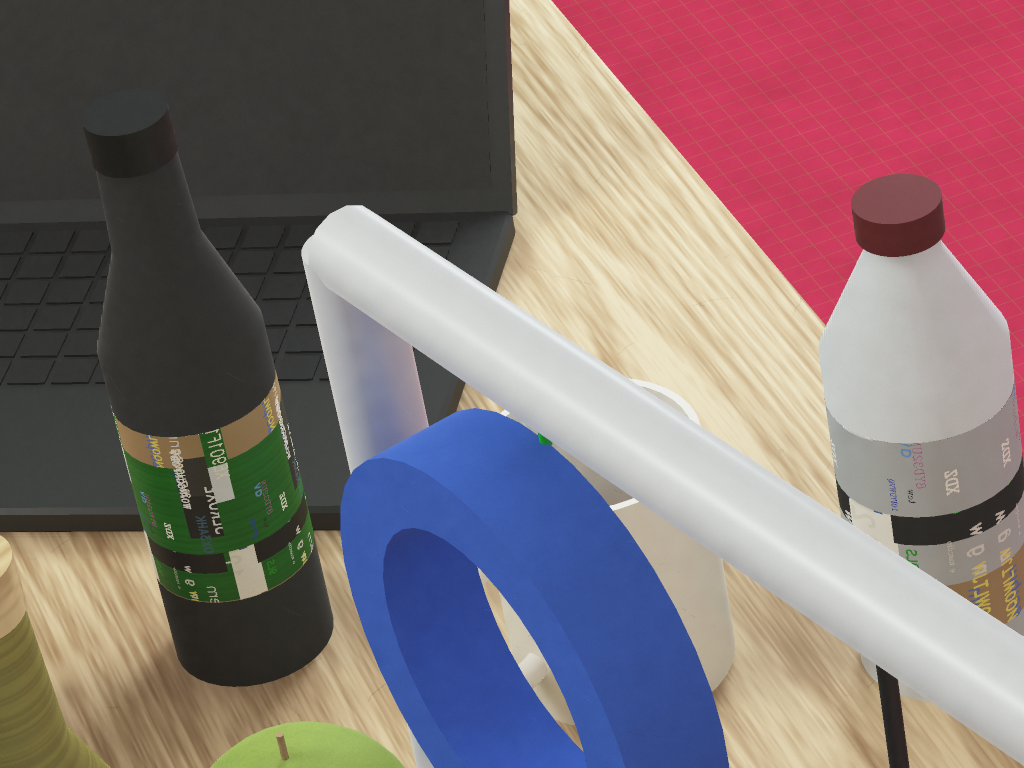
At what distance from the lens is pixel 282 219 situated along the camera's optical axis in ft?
5.61

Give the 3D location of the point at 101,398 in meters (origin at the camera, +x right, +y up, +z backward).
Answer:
(-0.166, -0.006, -1.621)

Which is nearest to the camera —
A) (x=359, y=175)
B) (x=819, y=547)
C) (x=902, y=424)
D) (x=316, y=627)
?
(x=819, y=547)

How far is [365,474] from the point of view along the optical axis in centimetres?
86.4

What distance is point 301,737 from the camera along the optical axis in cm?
132.8

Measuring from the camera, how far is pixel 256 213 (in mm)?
1714

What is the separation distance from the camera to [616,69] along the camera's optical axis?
10.353 feet

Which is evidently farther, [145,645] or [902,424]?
[145,645]

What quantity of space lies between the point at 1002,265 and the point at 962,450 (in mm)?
1524

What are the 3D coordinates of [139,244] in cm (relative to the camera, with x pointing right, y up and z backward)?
(-12.8, 4.8, -138.1)

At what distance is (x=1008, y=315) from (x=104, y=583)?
1365 mm

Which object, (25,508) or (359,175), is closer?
(25,508)

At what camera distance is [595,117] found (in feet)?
5.78

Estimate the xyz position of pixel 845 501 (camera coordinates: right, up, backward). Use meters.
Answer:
(0.115, -0.040, -1.381)

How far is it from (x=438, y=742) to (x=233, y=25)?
846mm

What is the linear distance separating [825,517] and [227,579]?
709 millimetres

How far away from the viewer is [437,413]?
1576 mm

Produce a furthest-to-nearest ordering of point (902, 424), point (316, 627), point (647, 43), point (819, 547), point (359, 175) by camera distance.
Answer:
point (647, 43) → point (359, 175) → point (316, 627) → point (902, 424) → point (819, 547)

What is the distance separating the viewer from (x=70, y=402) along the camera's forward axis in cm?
162.2

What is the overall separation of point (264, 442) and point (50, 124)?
1.154ft

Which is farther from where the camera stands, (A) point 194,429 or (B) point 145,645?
(B) point 145,645

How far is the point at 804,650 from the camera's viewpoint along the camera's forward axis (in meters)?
1.44

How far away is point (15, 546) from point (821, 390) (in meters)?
0.32
